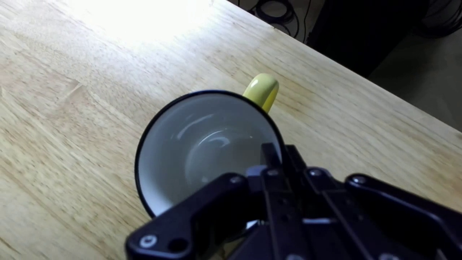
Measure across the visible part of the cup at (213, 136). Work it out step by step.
Real size ≈ 9.1 cm
Edge pixels: (134, 171), (267, 113)
Size in the image = √((267 - 134)² + (171 - 113)²) = 145 px
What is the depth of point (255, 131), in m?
0.181
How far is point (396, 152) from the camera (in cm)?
26.8
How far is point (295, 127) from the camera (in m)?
0.274
